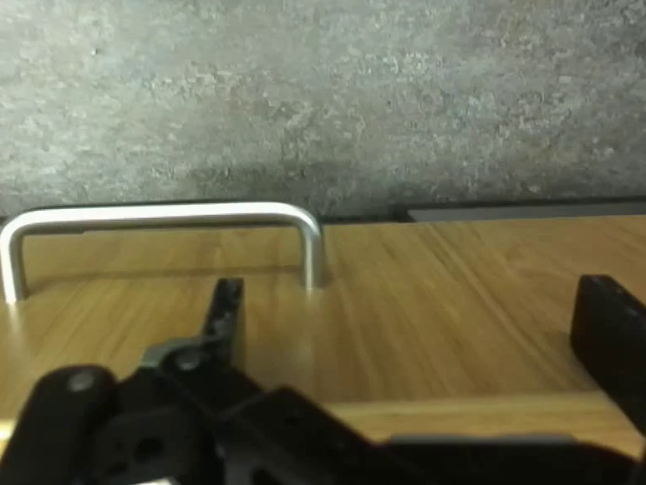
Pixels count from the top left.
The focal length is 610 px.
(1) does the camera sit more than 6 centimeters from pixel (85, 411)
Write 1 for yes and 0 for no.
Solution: 1
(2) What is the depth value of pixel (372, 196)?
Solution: around 101.5 centimeters
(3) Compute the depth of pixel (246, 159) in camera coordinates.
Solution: around 97.7 centimeters
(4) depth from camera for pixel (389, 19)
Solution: around 93.1 centimeters
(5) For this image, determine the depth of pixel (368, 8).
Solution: around 92.4 centimeters
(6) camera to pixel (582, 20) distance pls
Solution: around 95.3 centimeters
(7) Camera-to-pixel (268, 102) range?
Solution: around 95.3 centimeters
